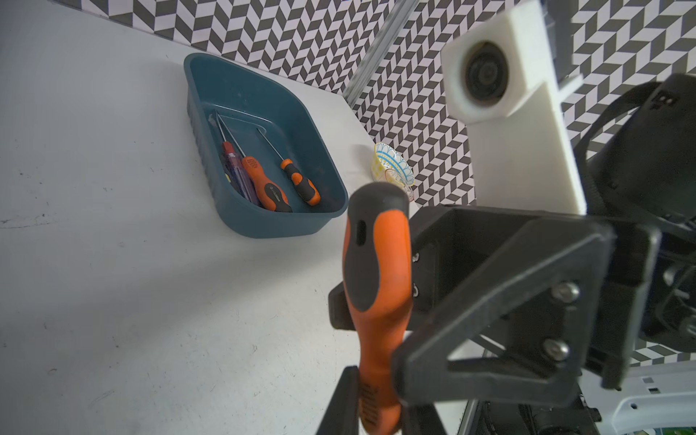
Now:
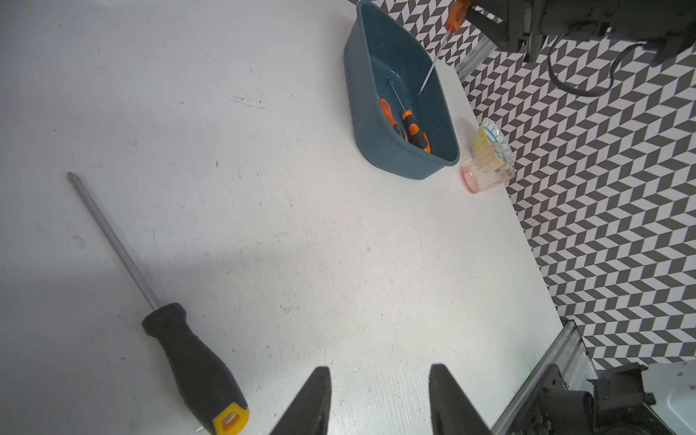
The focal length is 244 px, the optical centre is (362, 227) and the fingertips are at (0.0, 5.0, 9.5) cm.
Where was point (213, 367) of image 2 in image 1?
out of view
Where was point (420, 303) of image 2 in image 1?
[336, 380]
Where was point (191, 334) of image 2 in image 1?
out of view
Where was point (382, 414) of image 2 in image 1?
out of view
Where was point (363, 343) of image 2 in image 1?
out of view
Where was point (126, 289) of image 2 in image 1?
out of view
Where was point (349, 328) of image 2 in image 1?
out of view
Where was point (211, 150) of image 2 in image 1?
out of view
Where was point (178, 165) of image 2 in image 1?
out of view
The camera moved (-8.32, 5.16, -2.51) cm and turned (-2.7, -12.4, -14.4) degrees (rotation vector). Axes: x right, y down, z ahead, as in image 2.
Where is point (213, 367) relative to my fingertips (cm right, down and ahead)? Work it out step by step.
Match in image 1: out of view, so can't triangulate
Depth: about 15.2 cm
Right of the camera: about -9.4 cm
Down from the camera: about 8.2 cm
From the fingertips = (right, down, depth) - fingertips = (-9.4, 8.2, 15.2) - (0.0, 5.0, 9.5) = (-9.4, 3.2, 5.7) cm
Would the fingertips close on that exact spot? no
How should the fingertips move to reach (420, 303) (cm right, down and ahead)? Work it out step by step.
Match in image 1: (336, 380)
Lens distortion: small
Without the rotation = (336, 380) rotated by (2.7, 12.4, 14.4) degrees = (354, 358)
Shift in x = 354 - 420 = -66 px
Pixels from centre = 354 - 362 = -8 px
Depth = (focal length * move right - pixels from centre * move ahead) / shift = (244 * (-8.32) - (-8) * (-2.51)) / (-66) = (-2030.08 - 20.08) / (-66) = -2050.16 / (-66) = 31.1 cm
Right of the camera: about 7.3 cm
Down from the camera: about 9.0 cm
From the fingertips = (right, down, depth) - fingertips = (7.3, 9.0, 31.1) - (0.0, 5.0, 9.5) = (7.3, 4.0, 21.6) cm
Would the fingertips close on that exact spot? no
